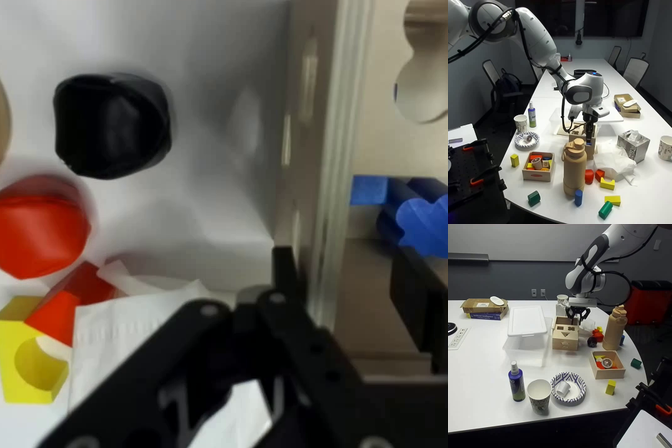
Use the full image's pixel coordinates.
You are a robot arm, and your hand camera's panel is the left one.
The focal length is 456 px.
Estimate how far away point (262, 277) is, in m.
0.29
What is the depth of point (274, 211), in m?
0.28
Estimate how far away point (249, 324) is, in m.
0.12
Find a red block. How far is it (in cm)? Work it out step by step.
Location: (31, 230)
Edges: (29, 278), (30, 194)
Apparent span = sqrt((30 - 29)**2 + (278 - 194)**2) = 84 px
Physical span ~ 4.6 cm
Distance from the camera = focal length * physical span / apparent span = 456 * 4.6 / 84 = 25.0 cm
